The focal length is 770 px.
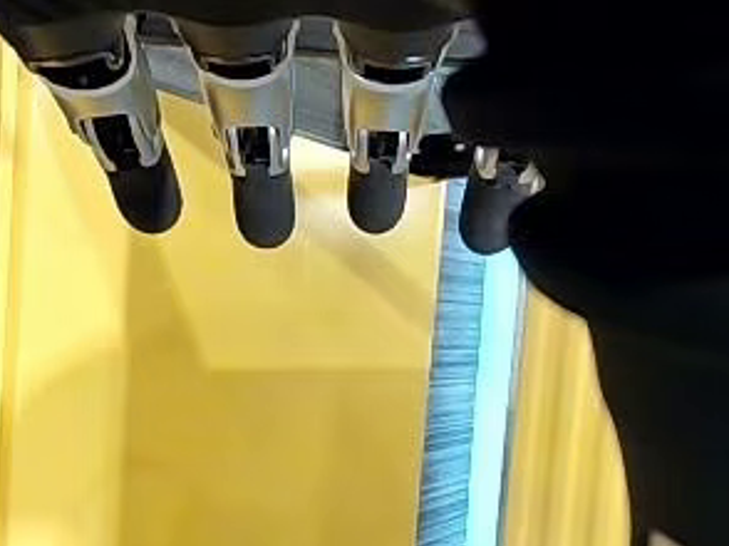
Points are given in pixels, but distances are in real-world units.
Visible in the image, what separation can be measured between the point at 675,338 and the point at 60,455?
42.3 cm

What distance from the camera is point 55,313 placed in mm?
420

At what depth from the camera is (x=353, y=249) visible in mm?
622

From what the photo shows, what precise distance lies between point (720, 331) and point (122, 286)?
17.19 inches

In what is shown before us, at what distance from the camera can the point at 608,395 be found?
2.49 inches

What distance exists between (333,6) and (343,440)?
544 mm

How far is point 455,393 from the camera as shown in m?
1.048

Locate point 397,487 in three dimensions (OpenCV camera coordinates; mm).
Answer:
(30, 192, 678)

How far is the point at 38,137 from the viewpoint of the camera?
417mm

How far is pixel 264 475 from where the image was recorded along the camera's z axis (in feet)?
1.782

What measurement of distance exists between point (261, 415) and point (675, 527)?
49.8 centimetres

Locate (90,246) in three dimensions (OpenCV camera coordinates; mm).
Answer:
(-157, -15, 440)

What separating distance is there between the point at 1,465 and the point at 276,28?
344 mm

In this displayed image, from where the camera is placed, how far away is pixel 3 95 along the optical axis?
1.333 ft

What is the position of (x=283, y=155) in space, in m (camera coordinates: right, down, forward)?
(-0.018, -0.025, 0.174)

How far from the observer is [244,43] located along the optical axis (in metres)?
0.131

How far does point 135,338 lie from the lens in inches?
18.12
